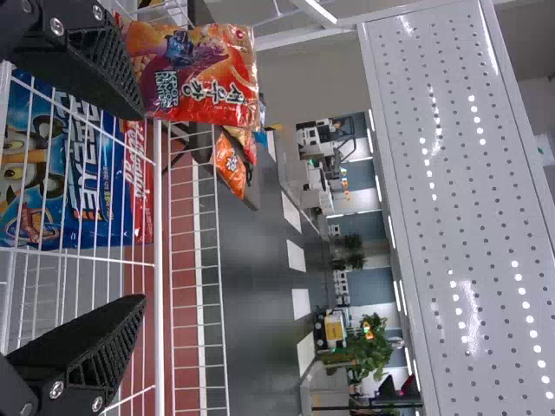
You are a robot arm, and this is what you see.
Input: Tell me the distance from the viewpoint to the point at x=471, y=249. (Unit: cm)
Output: 42.1 cm
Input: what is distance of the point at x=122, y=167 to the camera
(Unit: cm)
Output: 50.0 cm
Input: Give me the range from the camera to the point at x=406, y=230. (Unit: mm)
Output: 440 mm
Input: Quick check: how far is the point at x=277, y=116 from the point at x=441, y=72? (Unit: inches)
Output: 78.5 in
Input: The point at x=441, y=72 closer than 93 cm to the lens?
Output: yes
